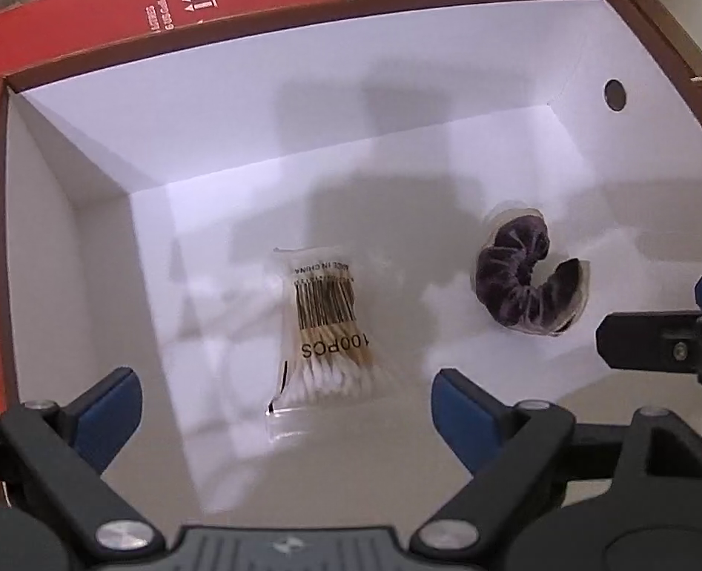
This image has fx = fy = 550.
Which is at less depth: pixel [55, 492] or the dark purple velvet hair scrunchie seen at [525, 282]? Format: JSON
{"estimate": "pixel [55, 492]"}
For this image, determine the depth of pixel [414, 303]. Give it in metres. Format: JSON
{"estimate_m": 0.302}
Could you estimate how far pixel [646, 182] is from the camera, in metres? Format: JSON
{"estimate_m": 0.305}
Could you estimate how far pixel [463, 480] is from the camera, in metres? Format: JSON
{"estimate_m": 0.265}
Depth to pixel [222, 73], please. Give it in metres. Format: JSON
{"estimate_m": 0.247}
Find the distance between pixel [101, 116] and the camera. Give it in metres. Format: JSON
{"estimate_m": 0.242}
